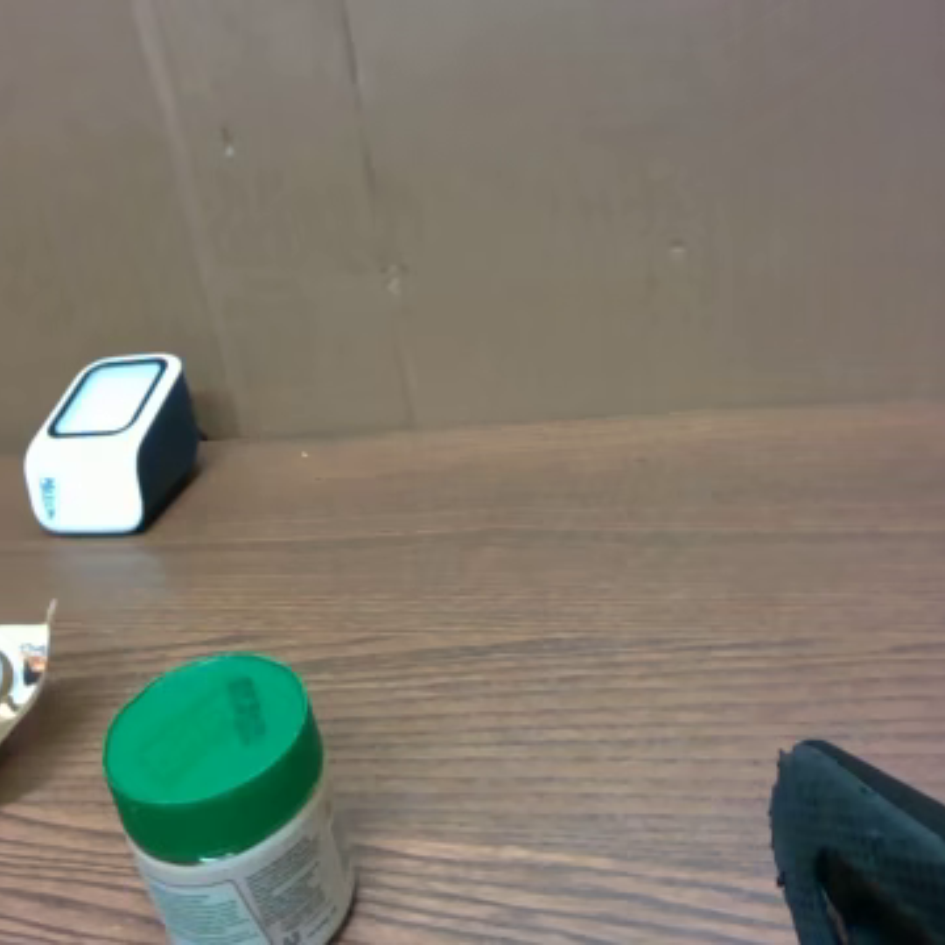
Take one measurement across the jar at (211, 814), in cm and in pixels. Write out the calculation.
True size ≈ 6.0 cm
Opposite edges: (127, 836), (325, 785)
Apparent size = √((325 - 127)² + (836 - 785)²) = 204 px
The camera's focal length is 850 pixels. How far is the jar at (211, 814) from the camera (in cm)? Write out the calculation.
Depth = focal length × true size / apparent size = 850 × 6.0 / 204 = 25.0 cm
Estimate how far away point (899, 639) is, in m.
0.363
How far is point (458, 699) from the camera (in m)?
0.379
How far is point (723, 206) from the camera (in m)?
0.539
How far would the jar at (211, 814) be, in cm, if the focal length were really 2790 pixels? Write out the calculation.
Depth = focal length × true size / apparent size = 2790 × 6.0 / 204 = 82.1 cm
